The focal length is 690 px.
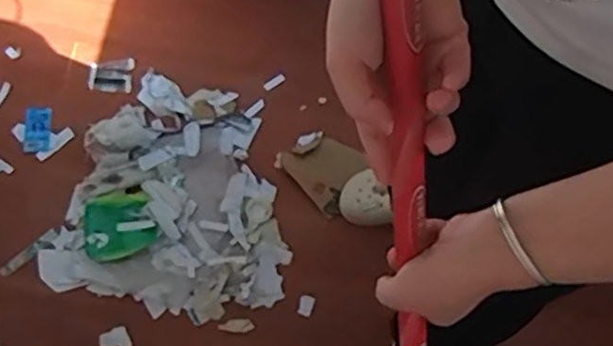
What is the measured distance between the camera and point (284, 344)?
1.243 m

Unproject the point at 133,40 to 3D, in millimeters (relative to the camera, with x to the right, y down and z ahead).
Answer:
(-363, -277, 1448)

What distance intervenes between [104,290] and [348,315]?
0.452m

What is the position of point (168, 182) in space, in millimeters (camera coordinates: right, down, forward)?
(-264, 19, 1313)

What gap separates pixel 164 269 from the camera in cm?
126.7

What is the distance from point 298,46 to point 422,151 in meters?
1.031

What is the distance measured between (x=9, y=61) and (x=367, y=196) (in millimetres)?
790

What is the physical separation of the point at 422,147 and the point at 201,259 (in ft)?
2.926

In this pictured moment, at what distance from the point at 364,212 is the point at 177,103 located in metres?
0.437

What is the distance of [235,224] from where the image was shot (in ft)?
4.276

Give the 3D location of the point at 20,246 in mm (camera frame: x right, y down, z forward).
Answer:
(-542, 139, 1288)

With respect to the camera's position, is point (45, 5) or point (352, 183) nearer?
point (352, 183)

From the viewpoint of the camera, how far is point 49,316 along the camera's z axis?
1.246 m

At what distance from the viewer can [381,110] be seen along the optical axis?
1.352 feet

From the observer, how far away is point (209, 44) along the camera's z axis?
1.446 m

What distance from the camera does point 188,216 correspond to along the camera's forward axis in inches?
51.15

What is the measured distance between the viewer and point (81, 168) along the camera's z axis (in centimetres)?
135.0

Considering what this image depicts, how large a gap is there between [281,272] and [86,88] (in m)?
0.551

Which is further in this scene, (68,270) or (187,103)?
(187,103)

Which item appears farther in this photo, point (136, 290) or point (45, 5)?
point (45, 5)

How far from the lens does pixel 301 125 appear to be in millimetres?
1380
